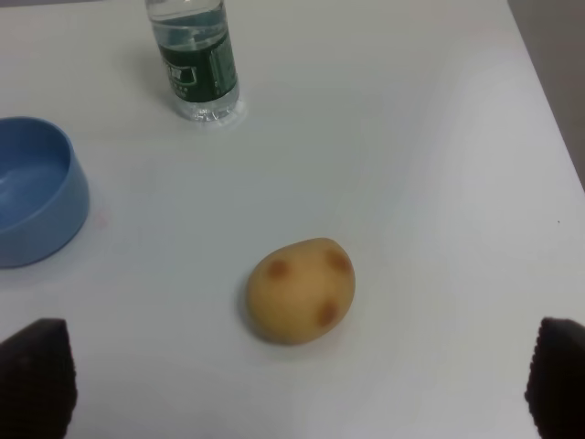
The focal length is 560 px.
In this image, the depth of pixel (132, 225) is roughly 45.0 cm.
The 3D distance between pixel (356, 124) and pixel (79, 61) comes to 29.3 cm.
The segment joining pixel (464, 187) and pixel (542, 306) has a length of 11.6 cm.
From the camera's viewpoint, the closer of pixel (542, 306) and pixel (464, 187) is pixel (542, 306).
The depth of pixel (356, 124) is 51.2 cm.
